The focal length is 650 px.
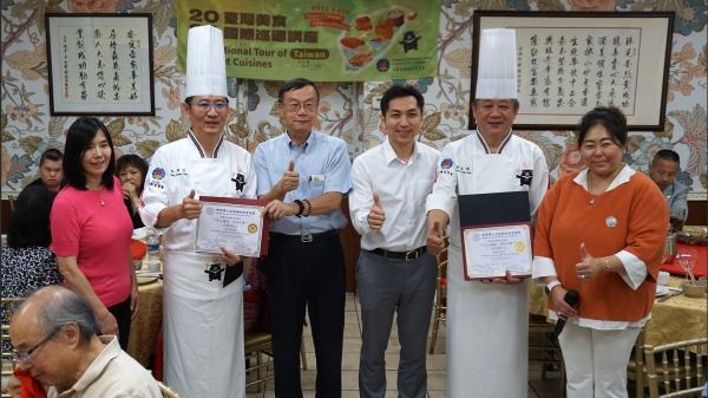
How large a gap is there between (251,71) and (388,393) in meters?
2.60

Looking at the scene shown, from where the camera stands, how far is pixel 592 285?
7.32ft

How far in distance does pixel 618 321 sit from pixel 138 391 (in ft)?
5.15

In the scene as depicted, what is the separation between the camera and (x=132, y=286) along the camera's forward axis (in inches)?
101

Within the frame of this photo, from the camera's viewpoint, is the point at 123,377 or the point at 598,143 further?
the point at 598,143

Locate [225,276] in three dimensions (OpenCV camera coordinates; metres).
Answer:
(-0.51, 0.31, 2.59)

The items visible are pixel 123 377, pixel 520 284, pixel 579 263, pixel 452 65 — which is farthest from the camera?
pixel 452 65

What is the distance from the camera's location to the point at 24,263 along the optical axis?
240cm

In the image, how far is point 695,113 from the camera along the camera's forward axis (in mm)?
4926

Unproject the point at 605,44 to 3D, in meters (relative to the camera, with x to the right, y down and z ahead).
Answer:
(1.87, -1.15, 4.79)

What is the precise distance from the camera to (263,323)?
3.14m

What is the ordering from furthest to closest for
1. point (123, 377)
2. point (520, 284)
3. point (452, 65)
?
point (452, 65)
point (520, 284)
point (123, 377)

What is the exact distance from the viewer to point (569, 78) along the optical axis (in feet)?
16.0

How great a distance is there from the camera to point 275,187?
262cm

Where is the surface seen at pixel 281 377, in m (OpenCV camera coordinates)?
(-0.31, 0.77, 2.79)

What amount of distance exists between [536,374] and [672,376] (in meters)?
1.04

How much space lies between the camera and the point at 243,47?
186 inches

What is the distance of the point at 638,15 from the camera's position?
4746mm

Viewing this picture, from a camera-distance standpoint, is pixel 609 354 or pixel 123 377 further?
pixel 609 354

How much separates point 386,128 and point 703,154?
345 cm

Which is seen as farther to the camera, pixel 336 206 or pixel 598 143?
pixel 336 206

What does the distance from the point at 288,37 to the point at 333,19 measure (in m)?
0.35

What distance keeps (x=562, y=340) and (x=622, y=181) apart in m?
0.62
